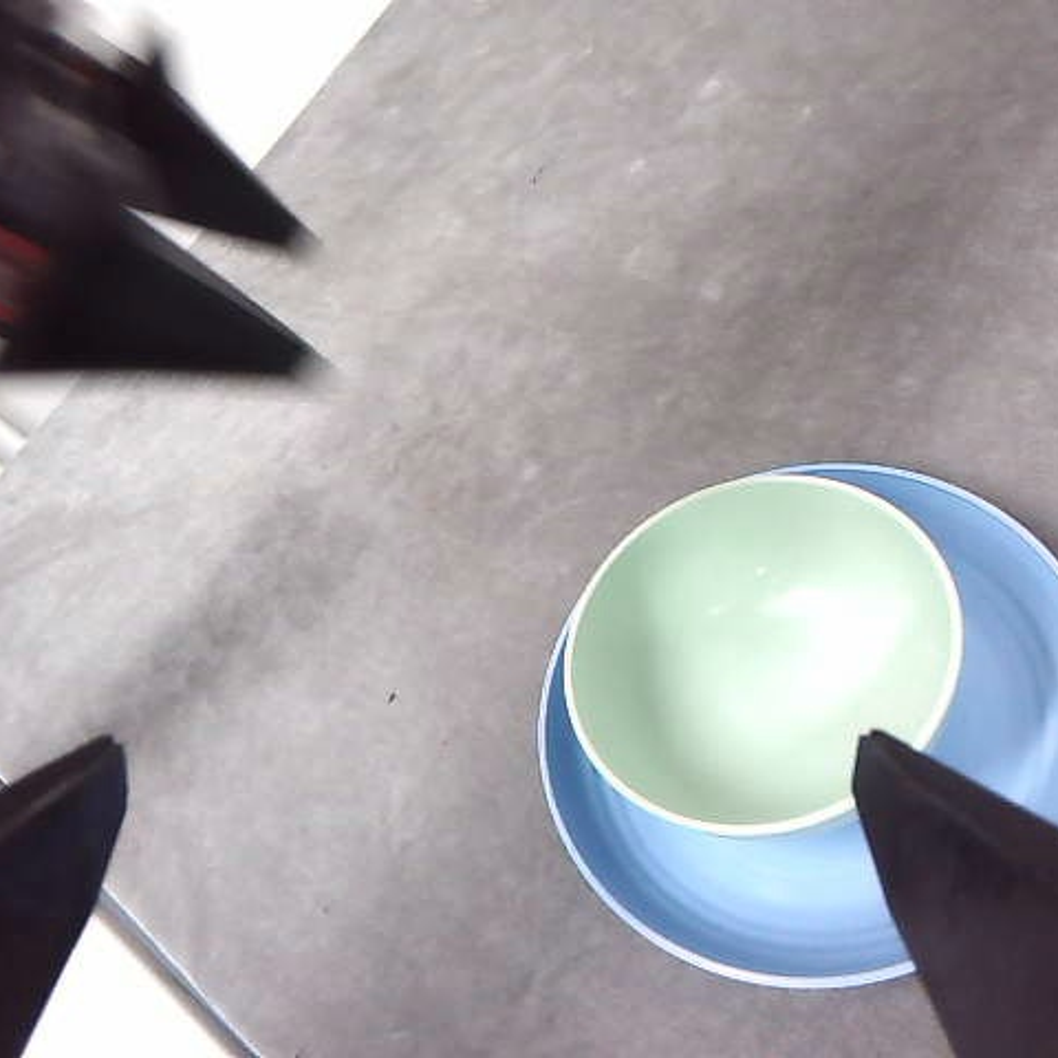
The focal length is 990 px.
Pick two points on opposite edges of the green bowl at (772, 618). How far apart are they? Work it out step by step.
True size ≈ 13.2 cm
Edge pixels: (614, 783), (912, 521)
Size in the image = √((912 − 614)² + (783 − 521)²) = 397 px
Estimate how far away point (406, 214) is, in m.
0.709
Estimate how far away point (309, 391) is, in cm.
64.9
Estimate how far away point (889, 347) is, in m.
0.450
